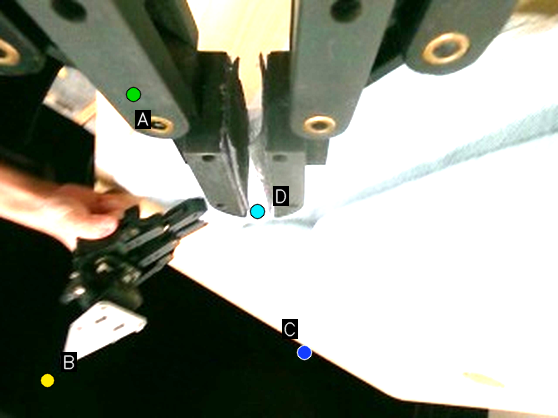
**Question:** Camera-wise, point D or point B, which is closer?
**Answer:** Point D

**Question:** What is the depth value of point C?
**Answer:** 131.5 cm

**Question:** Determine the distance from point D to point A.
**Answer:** 27.7 cm

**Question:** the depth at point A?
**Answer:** 6.3 cm

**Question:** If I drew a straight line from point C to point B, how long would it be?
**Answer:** 76.1 cm

